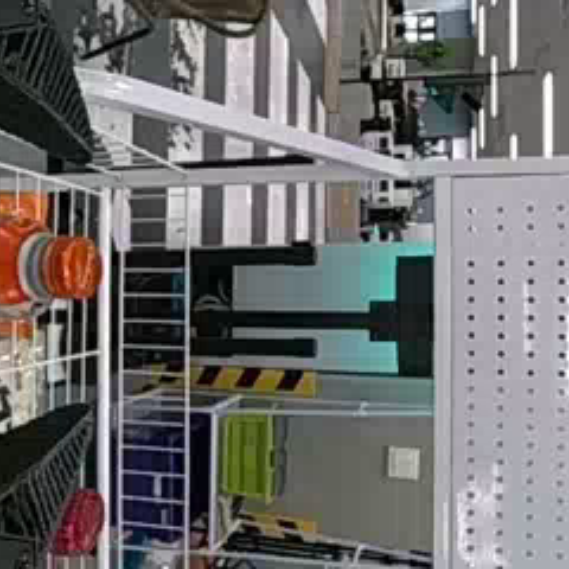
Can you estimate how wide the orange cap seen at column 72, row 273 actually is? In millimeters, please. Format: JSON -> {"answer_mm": 31}
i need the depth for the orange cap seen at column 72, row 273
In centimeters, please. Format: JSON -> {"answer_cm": 30}
